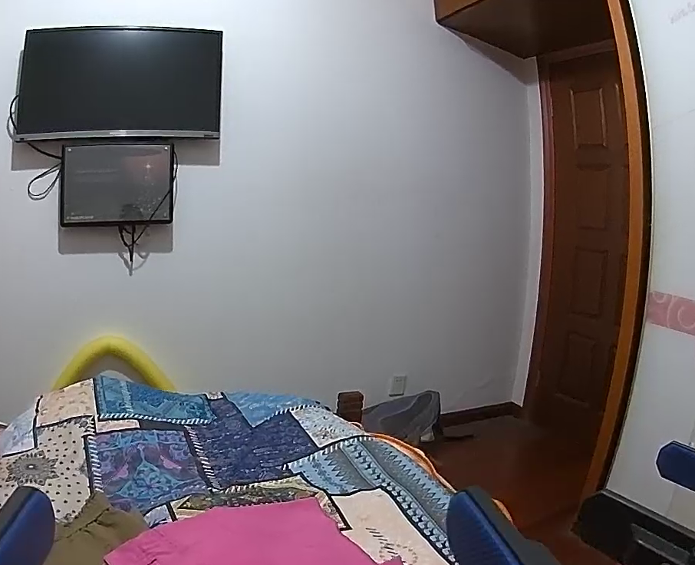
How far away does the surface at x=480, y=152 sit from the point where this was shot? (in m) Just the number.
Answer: 2.33
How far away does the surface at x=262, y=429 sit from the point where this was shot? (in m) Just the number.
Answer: 0.88
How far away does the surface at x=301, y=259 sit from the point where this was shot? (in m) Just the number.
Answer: 1.91
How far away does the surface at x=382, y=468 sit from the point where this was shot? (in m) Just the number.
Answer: 0.76
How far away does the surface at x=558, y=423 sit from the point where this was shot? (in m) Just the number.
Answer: 2.29
